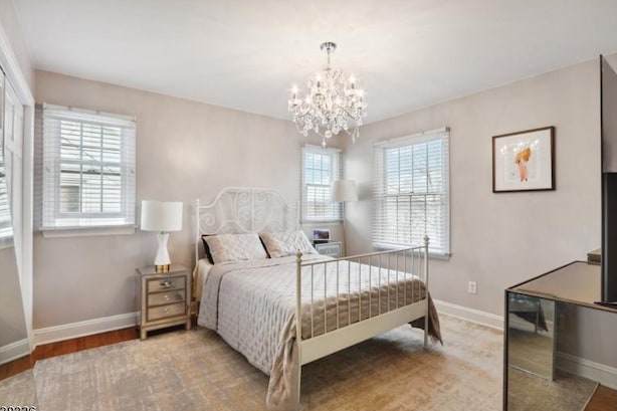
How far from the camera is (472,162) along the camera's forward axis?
135 inches

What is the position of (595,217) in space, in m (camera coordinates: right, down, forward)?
(2.41, 0.10, 2.63)

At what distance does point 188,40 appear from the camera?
2340 mm

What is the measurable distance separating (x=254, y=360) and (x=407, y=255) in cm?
252

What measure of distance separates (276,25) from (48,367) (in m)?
3.11

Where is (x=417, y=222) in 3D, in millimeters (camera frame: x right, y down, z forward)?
(1386, 217, 3946)

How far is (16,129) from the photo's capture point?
2.35 m

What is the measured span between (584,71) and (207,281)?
3.90m

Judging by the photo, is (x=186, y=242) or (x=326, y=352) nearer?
(x=326, y=352)

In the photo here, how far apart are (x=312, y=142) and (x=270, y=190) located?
1062 millimetres

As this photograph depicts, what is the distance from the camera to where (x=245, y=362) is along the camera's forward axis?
249 cm

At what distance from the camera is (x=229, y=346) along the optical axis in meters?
2.77

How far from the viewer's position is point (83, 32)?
7.34 ft

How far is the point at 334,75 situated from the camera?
2607 millimetres

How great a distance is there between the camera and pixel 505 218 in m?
3.18

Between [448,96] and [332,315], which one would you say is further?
[448,96]

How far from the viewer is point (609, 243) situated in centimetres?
83

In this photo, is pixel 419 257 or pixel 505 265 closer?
pixel 505 265

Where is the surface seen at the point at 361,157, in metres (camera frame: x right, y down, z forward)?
(0.80, -0.73, 4.69)

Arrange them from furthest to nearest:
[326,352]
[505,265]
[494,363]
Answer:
[505,265], [494,363], [326,352]

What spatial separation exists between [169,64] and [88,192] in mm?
1492

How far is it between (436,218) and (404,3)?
251 cm

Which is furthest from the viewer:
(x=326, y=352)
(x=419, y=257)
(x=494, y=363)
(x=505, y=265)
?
(x=419, y=257)
